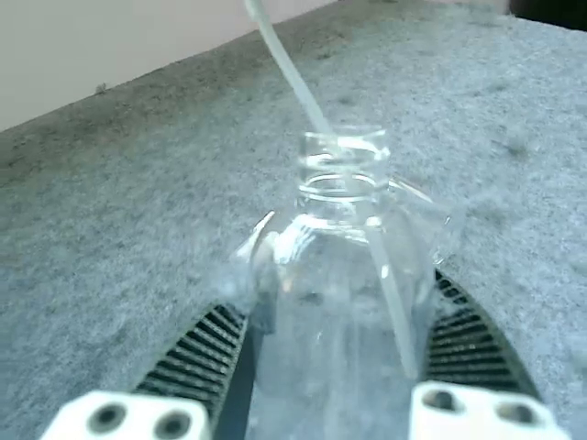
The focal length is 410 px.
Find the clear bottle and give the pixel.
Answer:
(339, 276)

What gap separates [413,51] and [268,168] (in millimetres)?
268

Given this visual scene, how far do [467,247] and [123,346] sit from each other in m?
0.215

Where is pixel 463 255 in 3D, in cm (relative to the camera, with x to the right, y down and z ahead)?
(10.8, 2.3, 26.2)

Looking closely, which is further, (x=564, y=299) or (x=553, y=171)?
(x=553, y=171)

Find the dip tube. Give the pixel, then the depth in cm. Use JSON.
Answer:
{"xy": [293, 77], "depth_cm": 45.4}

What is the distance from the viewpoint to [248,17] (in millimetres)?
540

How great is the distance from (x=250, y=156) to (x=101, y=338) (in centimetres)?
18.4

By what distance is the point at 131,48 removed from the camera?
454 millimetres

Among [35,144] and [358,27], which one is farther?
[358,27]

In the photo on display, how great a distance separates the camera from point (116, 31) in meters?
0.435

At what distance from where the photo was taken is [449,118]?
377 millimetres

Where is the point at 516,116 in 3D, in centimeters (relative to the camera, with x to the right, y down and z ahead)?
(20.2, -9.2, 37.4)

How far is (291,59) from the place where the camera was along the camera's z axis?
19.29 inches

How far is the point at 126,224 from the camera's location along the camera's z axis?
299mm

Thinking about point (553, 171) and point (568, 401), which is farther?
point (553, 171)

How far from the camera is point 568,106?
38.3 cm

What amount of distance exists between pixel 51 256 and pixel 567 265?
0.330 m

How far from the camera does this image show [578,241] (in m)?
0.265
